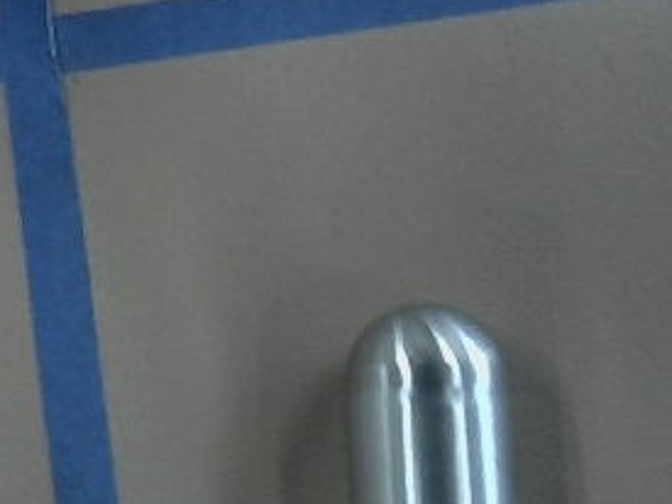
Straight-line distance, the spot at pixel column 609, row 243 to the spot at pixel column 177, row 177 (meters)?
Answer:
0.071
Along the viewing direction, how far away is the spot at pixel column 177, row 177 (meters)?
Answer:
0.184
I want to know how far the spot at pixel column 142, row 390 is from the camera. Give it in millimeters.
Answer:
182
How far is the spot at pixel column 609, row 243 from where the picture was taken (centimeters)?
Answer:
18.4
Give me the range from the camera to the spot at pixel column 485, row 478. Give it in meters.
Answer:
0.169
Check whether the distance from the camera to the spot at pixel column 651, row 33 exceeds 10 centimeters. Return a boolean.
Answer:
True
